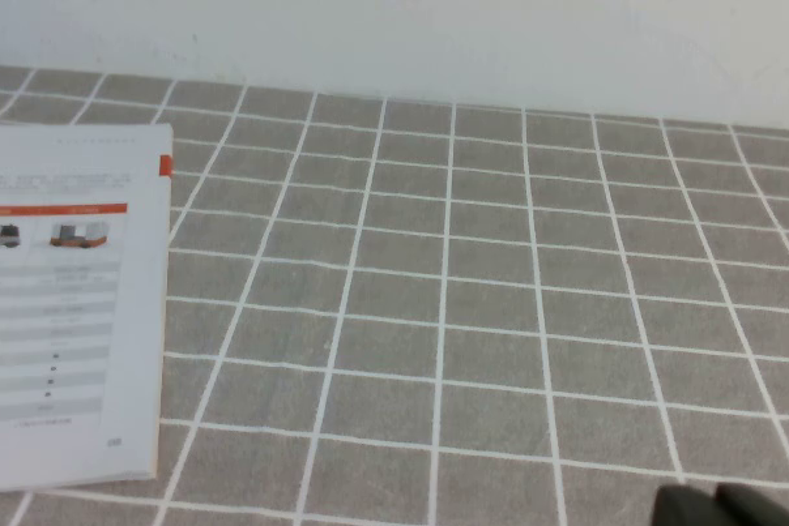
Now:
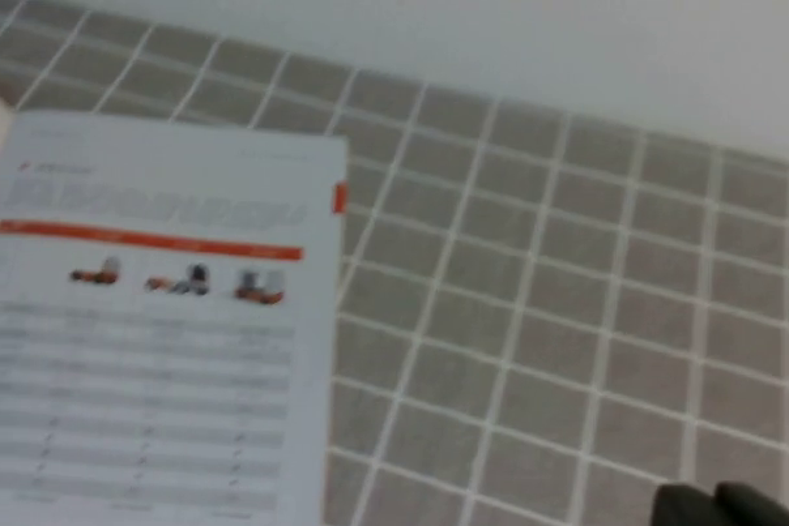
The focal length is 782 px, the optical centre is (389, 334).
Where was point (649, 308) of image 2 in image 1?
[485, 216]
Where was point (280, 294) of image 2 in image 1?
[102, 239]
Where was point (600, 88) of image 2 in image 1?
[407, 64]
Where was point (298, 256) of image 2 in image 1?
[122, 209]
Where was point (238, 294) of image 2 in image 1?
[54, 243]
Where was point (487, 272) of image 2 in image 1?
[323, 206]
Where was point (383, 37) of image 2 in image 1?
[197, 42]
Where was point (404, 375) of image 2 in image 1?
[245, 287]
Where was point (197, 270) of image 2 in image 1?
[7, 229]
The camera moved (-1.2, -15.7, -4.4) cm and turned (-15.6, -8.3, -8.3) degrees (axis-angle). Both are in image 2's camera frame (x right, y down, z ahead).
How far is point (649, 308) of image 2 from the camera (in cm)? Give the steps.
Same point in image 1: (485, 216)
Lens distortion: small
Without the rotation = (485, 216) rotated by (15.6, 8.3, 8.3) degrees = (651, 2)
Shift in y = 2 − 308 = -306 px
Pixels from centre = 2 − 334 = -332 px
Depth = (focal length × move down − pixels from centre × move ahead) ÷ shift = (782 × (-15.7) − (-332) × (-4.4)) ÷ (-306) = (-12277.4 − 1460.8) ÷ (-306) = -13738.2 ÷ (-306) = 44.9 cm
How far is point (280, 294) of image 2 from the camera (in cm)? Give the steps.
Same point in image 1: (102, 239)
Lens distortion: small
Without the rotation = (102, 239) rotated by (15.6, 8.3, 8.3) degrees = (241, -16)
Shift in y = -16 − 294 = -310 px
Pixels from centre = -16 − 334 = -350 px
Depth = (focal length × move down − pixels from centre × move ahead) ÷ shift = (782 × (-15.7) − (-350) × (-4.4)) ÷ (-310) = (-12277.4 − 1540) ÷ (-310) = -13817.4 ÷ (-310) = 44.6 cm
